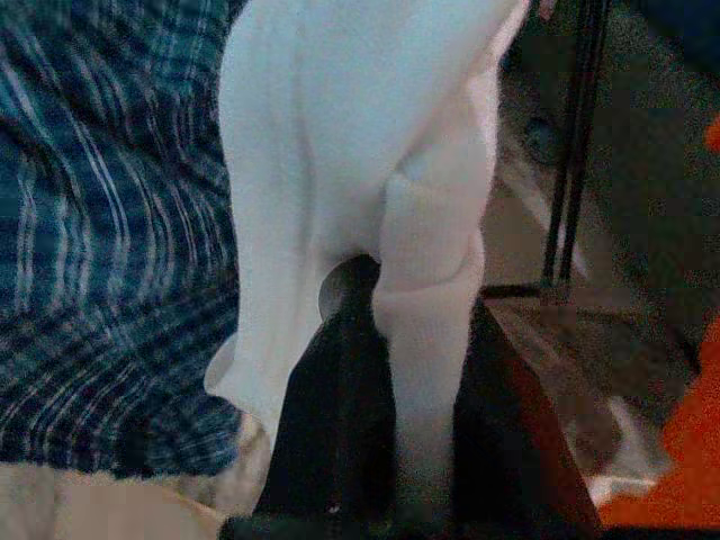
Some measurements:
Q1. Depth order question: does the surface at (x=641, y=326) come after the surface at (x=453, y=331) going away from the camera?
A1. Yep

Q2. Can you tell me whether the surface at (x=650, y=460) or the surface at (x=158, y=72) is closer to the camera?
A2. The surface at (x=158, y=72)

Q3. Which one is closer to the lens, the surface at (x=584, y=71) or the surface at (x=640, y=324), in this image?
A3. The surface at (x=584, y=71)

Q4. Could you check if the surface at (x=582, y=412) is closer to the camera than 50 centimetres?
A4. Nope

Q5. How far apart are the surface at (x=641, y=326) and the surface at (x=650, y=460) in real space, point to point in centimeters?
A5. Approx. 22.9 centimetres

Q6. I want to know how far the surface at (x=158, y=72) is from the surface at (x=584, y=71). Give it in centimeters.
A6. Approx. 61.6 centimetres

